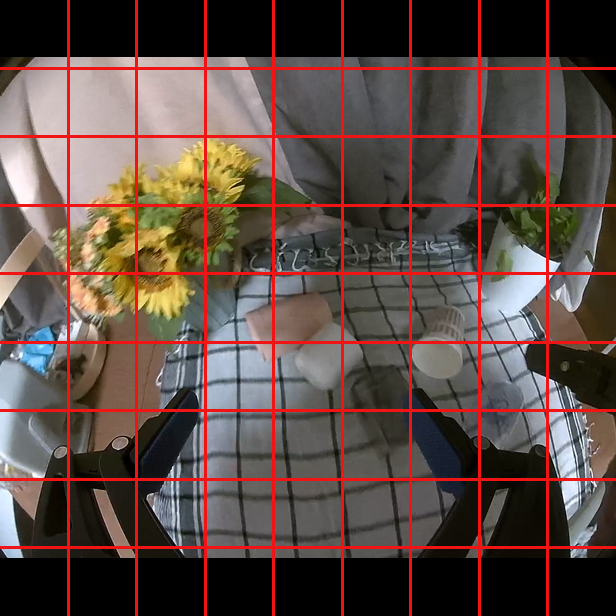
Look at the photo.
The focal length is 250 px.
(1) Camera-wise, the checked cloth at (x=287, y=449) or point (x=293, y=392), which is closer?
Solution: checked cloth at (x=287, y=449)
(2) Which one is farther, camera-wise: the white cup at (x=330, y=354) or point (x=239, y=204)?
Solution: point (x=239, y=204)
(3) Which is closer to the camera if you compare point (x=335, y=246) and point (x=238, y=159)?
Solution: point (x=238, y=159)
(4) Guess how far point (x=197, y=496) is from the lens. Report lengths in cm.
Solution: 22.3
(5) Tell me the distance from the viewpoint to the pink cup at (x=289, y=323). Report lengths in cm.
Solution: 31.5
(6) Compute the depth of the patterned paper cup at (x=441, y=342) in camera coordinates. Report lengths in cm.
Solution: 27.5
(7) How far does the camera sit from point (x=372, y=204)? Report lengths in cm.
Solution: 39.9
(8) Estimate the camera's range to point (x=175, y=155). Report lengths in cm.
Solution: 28.8
